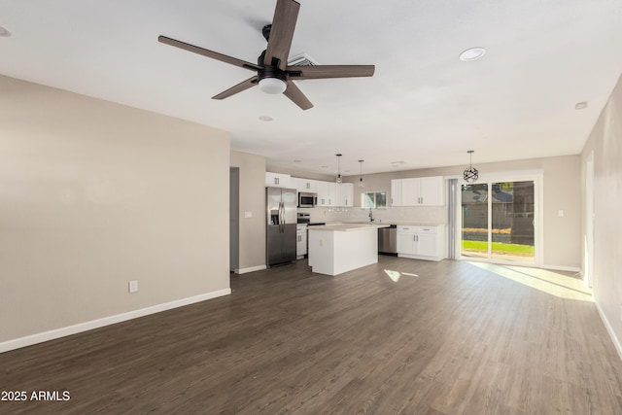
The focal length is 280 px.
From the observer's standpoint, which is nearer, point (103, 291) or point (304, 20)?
point (304, 20)

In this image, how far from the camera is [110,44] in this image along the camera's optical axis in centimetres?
218

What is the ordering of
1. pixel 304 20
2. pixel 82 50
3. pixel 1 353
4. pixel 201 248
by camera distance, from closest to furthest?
pixel 304 20 → pixel 82 50 → pixel 1 353 → pixel 201 248

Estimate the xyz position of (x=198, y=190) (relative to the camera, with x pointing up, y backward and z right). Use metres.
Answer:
(0.25, -4.23, -1.67)

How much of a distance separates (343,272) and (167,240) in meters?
3.52

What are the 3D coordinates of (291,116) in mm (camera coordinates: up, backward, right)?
(1207, -3750, -263)

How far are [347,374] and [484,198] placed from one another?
6709 mm

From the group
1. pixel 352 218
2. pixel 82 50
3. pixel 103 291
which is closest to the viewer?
pixel 82 50

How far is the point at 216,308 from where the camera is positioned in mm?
3910

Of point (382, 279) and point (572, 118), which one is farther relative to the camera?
point (382, 279)

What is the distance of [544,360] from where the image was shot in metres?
2.58

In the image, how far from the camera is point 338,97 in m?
3.14

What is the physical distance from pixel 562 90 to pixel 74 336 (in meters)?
5.72

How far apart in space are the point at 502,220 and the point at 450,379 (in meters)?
6.11

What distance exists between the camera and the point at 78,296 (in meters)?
3.13

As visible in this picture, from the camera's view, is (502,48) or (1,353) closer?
(502,48)

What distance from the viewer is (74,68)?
2.59 metres

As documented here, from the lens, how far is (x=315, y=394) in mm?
2092

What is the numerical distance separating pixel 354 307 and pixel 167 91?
11.5 ft

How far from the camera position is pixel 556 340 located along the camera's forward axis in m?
2.96

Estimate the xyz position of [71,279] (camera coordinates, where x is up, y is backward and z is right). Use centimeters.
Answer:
(-78, -309, -261)

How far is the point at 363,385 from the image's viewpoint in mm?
2201

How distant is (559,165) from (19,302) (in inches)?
366
